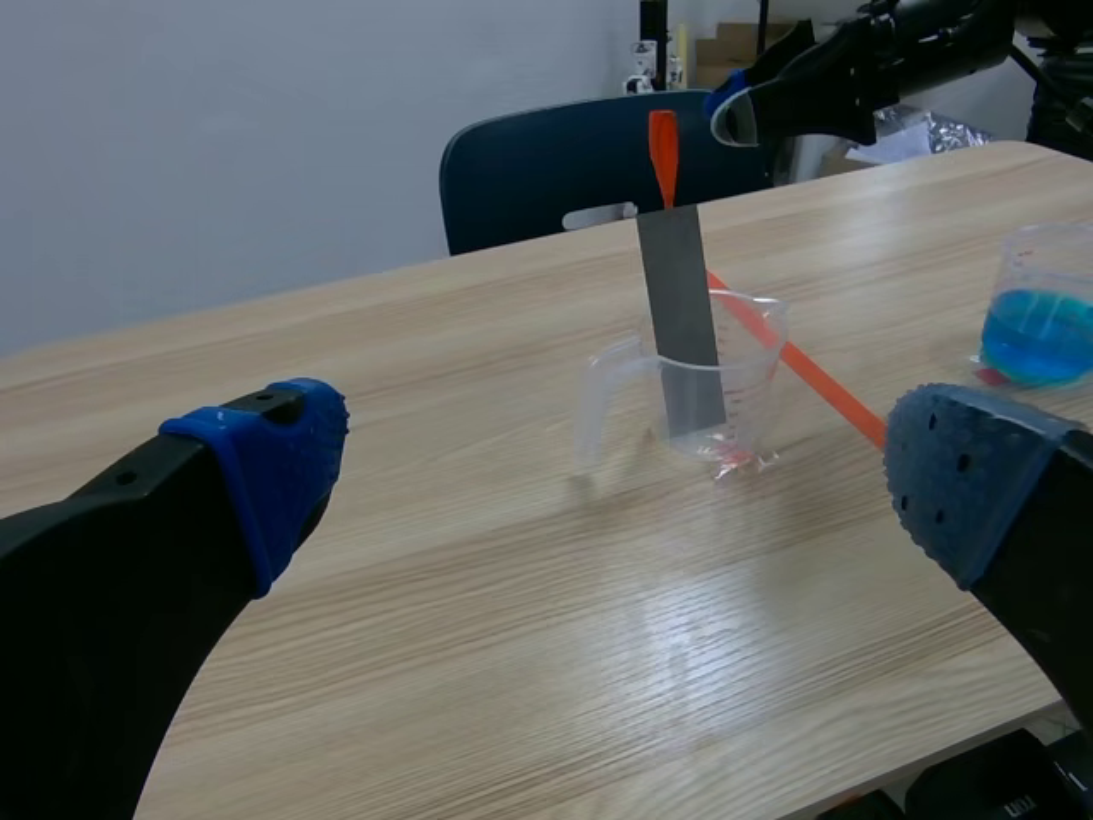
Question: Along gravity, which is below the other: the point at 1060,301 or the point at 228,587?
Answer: point at 1060,301

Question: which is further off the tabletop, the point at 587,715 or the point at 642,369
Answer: point at 642,369

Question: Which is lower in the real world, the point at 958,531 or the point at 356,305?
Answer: point at 356,305

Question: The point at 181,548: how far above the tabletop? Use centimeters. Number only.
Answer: 25.0

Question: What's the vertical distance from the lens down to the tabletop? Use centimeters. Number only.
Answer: 30.8

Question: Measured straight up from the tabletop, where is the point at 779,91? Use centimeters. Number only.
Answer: 20.4

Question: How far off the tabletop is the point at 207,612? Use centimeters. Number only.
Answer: 23.9

